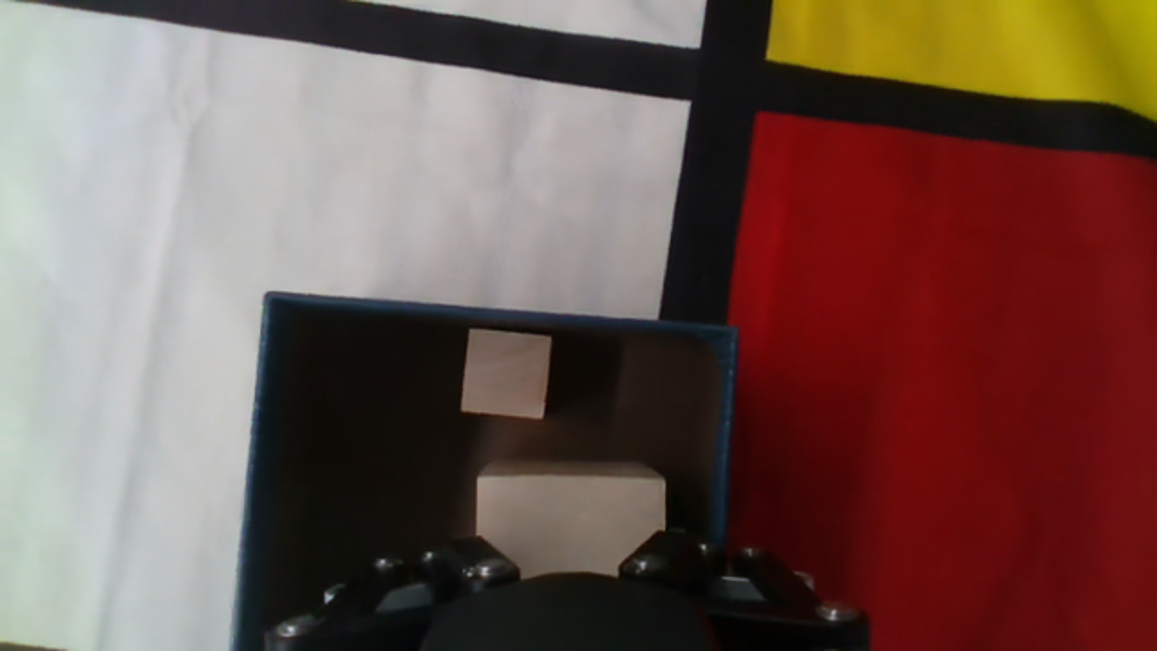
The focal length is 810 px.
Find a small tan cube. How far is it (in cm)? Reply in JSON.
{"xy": [507, 377], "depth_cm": 28.9}
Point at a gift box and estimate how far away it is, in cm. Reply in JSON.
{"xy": [272, 472], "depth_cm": 25.6}
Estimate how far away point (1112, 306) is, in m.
0.33
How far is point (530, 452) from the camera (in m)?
0.32
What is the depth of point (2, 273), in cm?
31.7
